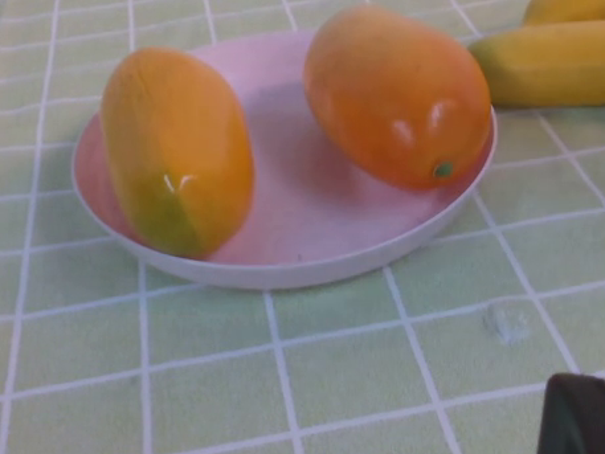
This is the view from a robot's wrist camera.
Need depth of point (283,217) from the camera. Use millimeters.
The camera is 359 mm from point (283,217).
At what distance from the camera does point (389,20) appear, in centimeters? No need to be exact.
Roughly 36 cm.
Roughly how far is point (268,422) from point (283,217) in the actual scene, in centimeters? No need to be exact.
Just about 11 cm.
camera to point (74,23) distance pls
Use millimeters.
It's roughly 543 mm from the lens.
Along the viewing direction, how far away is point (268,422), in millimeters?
About 275 mm.
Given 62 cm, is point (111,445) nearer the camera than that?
yes
